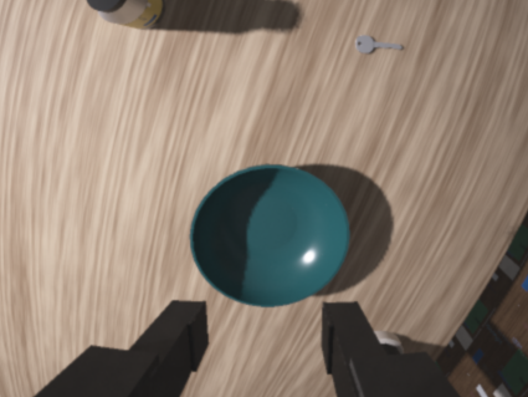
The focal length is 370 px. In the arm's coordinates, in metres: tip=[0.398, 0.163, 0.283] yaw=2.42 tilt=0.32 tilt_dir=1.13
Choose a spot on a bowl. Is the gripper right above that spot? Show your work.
Bowl: pixel (270, 235)
Going straight down, the gripper lands at: (255, 174)
Offset right in the image ≈ 0.014 m
Offset up in the image ≈ -0.077 m
Image right, in the arm's axes = (cos(yaw), sin(yaw)) = (cos(2.42), sin(2.42)) = (-0.751, 0.661)
Image up, in the arm's axes = (-sin(yaw), cos(yaw)) = (-0.661, -0.751)
Move = offset right × image right + offset up × image up = 0.014 × (-0.751, 0.661) + (-0.077) × (-0.661, -0.751) = (0.040, 0.067) m
Target = tip + move = (0.398, 0.163) + (0.040, 0.067) = (0.438, 0.230) m
Distance to move = √(0.040² + 0.067²) = 0.078 m
Lined up (within 0.02 m)? 0.078 ≥ 0.02, so no
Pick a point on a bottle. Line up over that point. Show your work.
Bottle: pixel (124, 0)
Going straight down, the gripper lands at: (255, 174)
Offset right in the image ≈ -0.093 m
Offset up in the image ≈ 0.163 m
Image right, in the arm's axes = (cos(yaw), sin(yaw)) = (cos(2.42), sin(2.42)) = (-0.751, 0.661)
Image up, in the arm's axes = (-sin(yaw), cos(yaw)) = (-0.661, -0.751)
Move = offset right × image right + offset up × image up = -0.093 × (-0.751, 0.661) + 0.163 × (-0.661, -0.751) = (-0.038, -0.184) m
Target = tip + move = (0.398, 0.163) + (-0.038, -0.184) = (0.360, -0.021) m
Distance to move = √((-0.038)² + (-0.184)²) = 0.188 m
Lined up before moving (within 0.02 m)? 0.188 ≥ 0.02, so no
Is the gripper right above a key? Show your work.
Key: pixel (370, 44)
Going straight down, the gripper lands at: (255, 174)
Offset right in the image ≈ 0.119 m
Offset up in the image ≈ 0.130 m
Image right, in the arm's axes = (cos(yaw), sin(yaw)) = (cos(2.42), sin(2.42)) = (-0.751, 0.661)
Image up, in the arm's axes = (-sin(yaw), cos(yaw)) = (-0.661, -0.751)
Move = offset right × image right + offset up × image up = 0.119 × (-0.751, 0.661) + 0.130 × (-0.661, -0.751) = (-0.175, -0.019) m
Target = tip + move = (0.398, 0.163) + (-0.175, -0.019) = (0.223, 0.144) m
Distance to move = √((-0.175)² + (-0.019)²) = 0.176 m
Lined up (within 0.02 m)? 0.176 ≥ 0.02, so no
